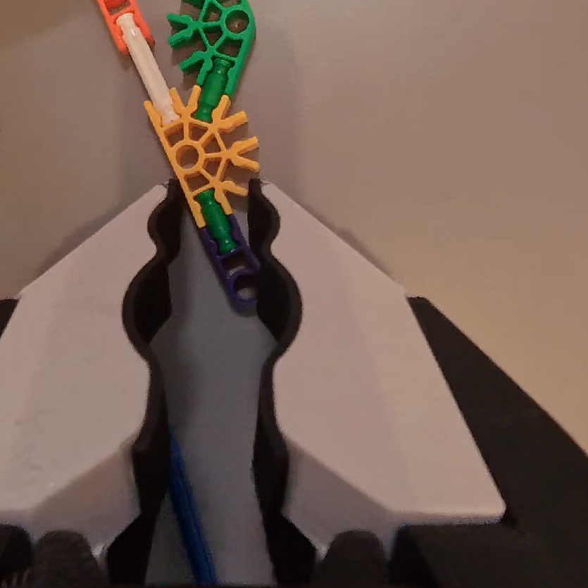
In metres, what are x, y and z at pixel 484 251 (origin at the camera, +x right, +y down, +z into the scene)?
(0.048, -0.012, 0.155)

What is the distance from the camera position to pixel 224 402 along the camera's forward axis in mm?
157

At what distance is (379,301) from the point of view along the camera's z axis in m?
0.097

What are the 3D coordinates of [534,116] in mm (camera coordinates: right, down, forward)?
(60, -47, 153)

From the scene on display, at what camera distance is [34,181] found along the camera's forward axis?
0.499 ft

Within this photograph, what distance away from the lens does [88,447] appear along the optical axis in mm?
69

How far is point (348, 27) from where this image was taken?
5.92 inches

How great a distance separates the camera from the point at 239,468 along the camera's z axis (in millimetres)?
159

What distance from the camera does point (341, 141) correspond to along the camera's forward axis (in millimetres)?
153

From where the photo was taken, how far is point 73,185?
15.2cm

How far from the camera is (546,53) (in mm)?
152
